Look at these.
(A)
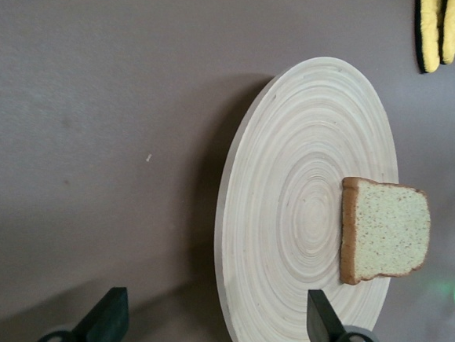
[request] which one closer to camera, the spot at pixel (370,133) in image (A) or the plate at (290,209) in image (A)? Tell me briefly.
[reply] The plate at (290,209) in image (A) is nearer the lens.
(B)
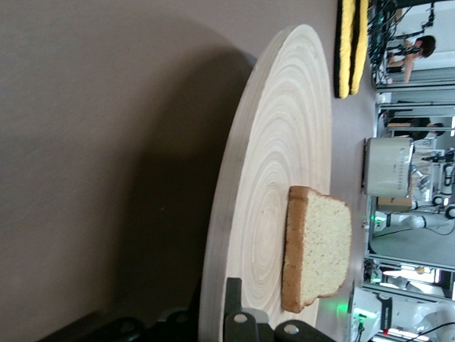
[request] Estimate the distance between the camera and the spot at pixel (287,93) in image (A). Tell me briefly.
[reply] Its depth is about 240 mm.
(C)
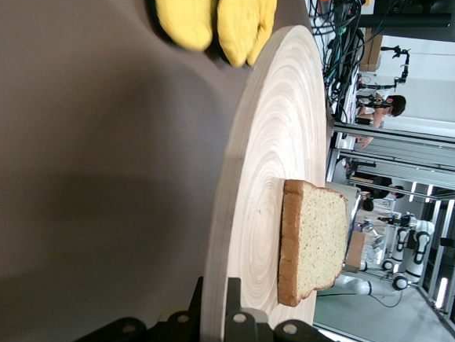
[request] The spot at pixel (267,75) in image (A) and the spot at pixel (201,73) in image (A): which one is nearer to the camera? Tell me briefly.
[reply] The spot at pixel (201,73) in image (A), it seems.
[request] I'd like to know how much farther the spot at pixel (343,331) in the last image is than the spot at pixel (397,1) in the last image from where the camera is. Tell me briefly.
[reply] Depth difference is 1037 mm.
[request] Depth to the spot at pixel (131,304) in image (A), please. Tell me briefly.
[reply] Maybe 197 mm.
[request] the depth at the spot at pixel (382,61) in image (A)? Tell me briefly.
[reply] About 449 mm from the camera.
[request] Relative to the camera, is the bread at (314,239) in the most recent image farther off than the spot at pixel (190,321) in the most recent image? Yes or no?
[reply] Yes
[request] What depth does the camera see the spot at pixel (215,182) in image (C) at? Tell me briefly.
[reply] I'd estimate 393 mm.
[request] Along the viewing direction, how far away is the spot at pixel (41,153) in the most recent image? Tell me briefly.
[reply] 180 mm.
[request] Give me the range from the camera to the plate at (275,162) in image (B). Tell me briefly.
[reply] It's 232 mm away.
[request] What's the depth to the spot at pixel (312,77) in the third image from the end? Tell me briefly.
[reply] 262 mm.
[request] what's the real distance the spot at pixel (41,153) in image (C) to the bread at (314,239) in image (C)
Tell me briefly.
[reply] Around 231 mm.
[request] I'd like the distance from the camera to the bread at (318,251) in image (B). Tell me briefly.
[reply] Depth: 294 mm.
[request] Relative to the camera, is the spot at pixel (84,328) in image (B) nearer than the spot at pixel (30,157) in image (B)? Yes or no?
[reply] No
